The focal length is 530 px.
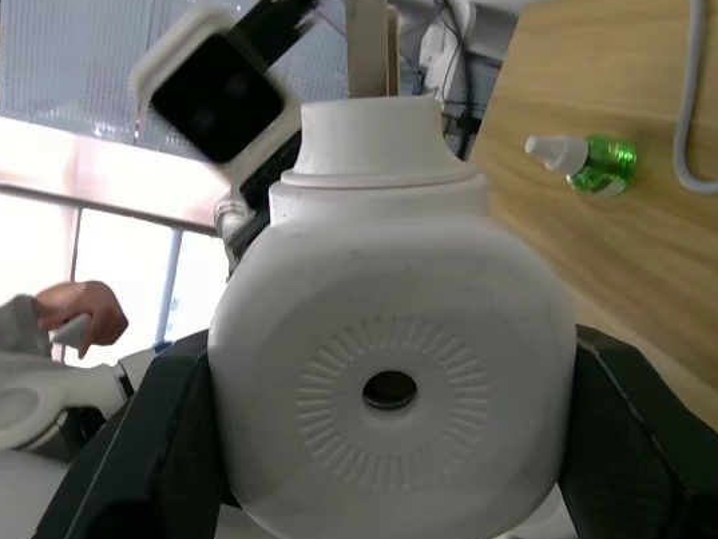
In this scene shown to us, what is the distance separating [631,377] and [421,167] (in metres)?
0.042

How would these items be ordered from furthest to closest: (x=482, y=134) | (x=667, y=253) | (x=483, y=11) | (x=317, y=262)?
(x=483, y=11) > (x=482, y=134) > (x=667, y=253) > (x=317, y=262)

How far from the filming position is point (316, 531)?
0.086 meters

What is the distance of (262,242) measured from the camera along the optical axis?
8.0cm

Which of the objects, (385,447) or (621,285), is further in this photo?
(621,285)

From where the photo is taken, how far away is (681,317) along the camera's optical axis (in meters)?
0.342

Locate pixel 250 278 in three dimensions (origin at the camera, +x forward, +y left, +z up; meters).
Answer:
(0.075, 0.016, -0.001)

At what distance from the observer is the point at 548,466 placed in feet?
0.277

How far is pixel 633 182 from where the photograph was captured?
40.2 centimetres

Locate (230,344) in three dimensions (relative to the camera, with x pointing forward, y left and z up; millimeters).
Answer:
(76, 19, -11)

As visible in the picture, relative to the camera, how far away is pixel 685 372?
12.99 inches

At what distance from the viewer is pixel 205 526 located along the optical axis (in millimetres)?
74

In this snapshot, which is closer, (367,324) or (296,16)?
(367,324)

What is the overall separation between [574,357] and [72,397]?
30.0cm

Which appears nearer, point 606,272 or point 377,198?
point 377,198

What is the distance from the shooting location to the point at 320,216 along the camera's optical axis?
7.8cm

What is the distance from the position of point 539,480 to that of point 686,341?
30.6cm

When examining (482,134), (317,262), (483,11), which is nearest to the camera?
(317,262)

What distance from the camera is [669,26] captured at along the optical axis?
0.402 m

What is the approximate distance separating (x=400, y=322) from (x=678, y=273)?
1.118 ft

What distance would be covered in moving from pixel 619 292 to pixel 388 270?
0.372 meters

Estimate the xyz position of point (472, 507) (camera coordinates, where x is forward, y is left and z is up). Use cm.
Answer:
(8.4, -1.8, -3.8)
